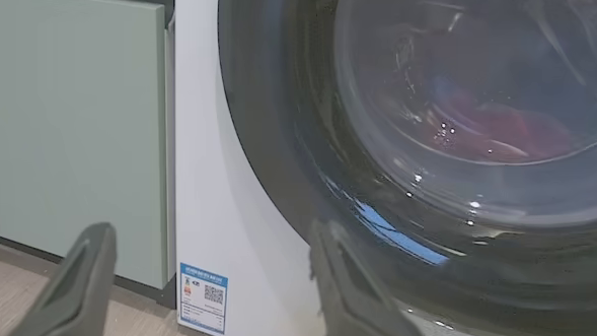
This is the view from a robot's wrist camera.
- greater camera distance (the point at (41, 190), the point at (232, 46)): The point at (41, 190)
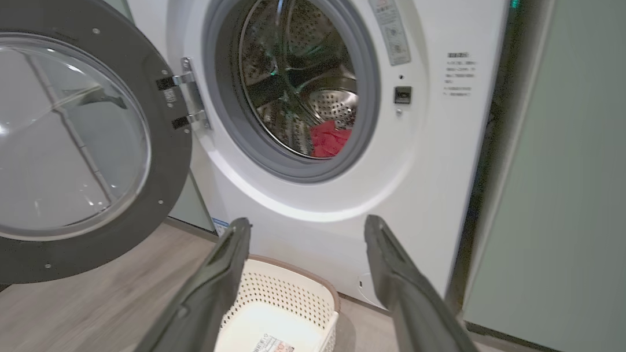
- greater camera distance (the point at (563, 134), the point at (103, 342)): The point at (103, 342)
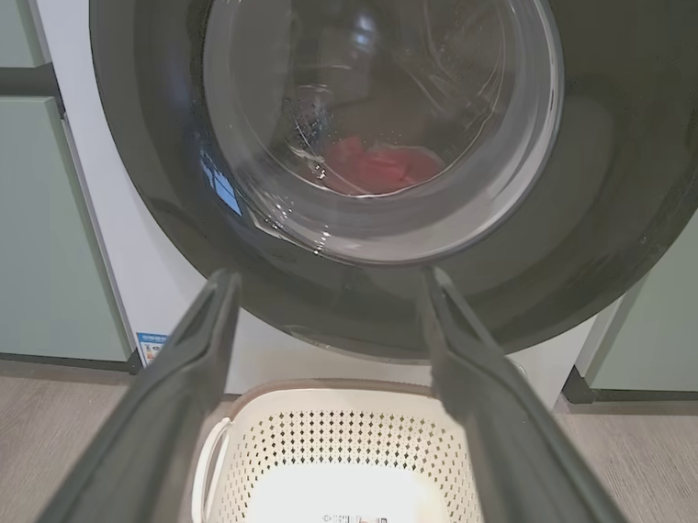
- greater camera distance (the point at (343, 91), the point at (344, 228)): The point at (344, 228)
